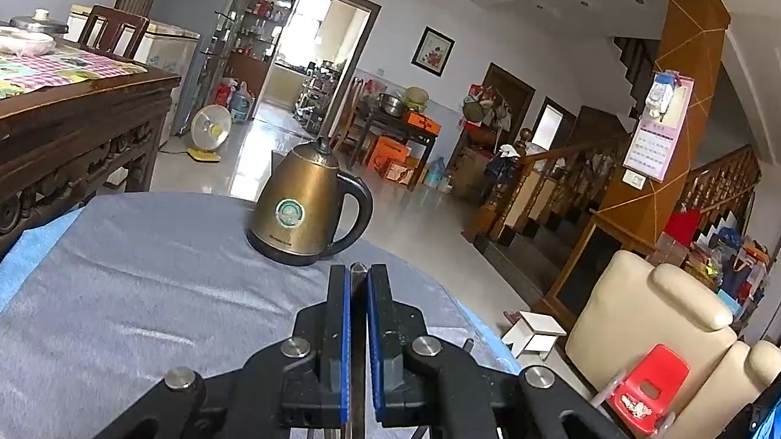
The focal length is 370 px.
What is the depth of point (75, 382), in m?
0.248
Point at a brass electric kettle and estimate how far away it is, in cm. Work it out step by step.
Position in the image: (293, 222)
Endpoints: (257, 250), (349, 174)
Apparent span = √((349 - 257)² + (250 - 174)²) = 119 px
Actual span ≈ 22.2 cm
Distance from the camera = focal length · actual span / apparent span = 370 · 22.2 / 119 = 69.0 cm
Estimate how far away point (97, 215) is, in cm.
51.8
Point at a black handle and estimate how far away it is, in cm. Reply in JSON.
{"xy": [350, 184], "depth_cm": 68.3}
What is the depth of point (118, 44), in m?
1.181
